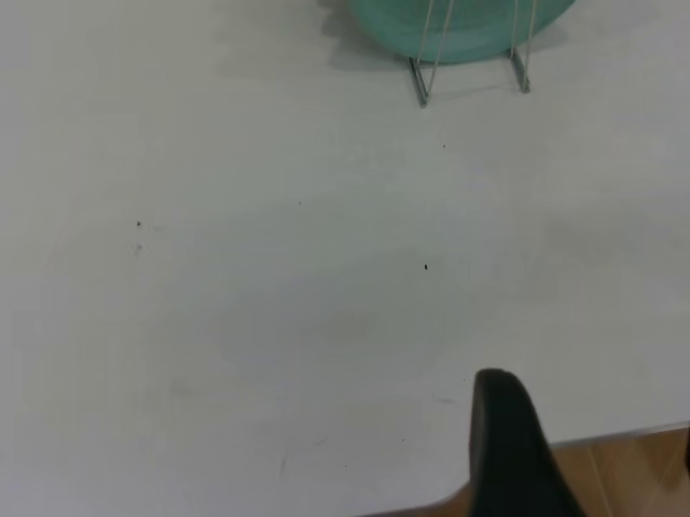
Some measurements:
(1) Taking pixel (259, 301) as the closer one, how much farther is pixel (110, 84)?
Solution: ~93 mm
